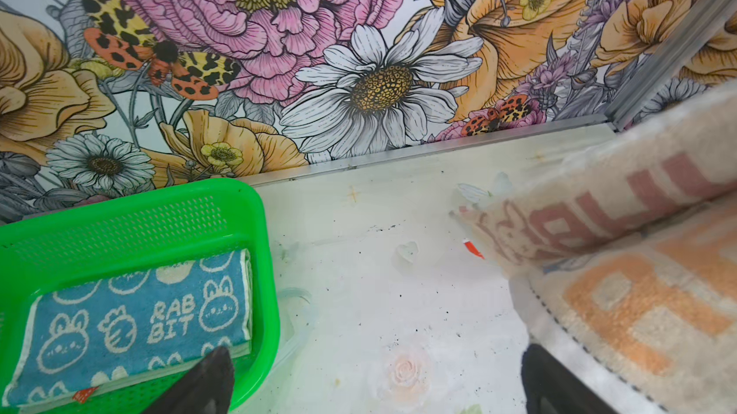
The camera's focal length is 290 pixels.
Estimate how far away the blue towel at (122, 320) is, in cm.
37.2
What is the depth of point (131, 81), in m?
0.373
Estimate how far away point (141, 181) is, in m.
0.506
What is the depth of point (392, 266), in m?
0.458
